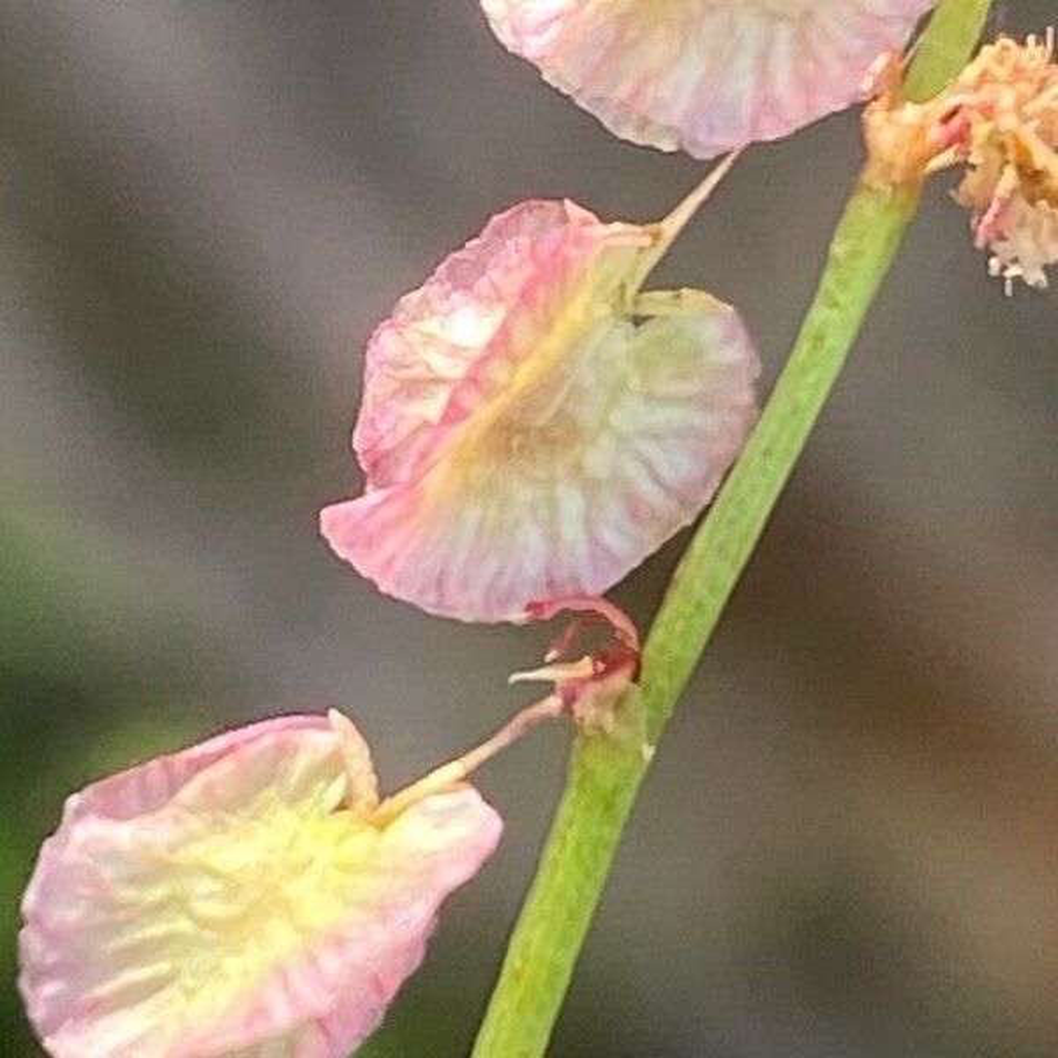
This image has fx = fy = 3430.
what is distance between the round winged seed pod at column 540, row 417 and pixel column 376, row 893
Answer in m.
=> 0.013m
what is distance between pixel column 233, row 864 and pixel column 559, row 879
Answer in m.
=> 0.009m
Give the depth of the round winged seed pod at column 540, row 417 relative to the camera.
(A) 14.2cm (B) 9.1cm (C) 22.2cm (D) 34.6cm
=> (B) 9.1cm
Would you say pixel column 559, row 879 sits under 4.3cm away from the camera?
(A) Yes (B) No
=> (B) No
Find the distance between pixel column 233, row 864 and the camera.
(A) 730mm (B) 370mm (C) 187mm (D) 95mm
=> (D) 95mm
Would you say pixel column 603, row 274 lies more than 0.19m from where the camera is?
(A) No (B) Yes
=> (A) No
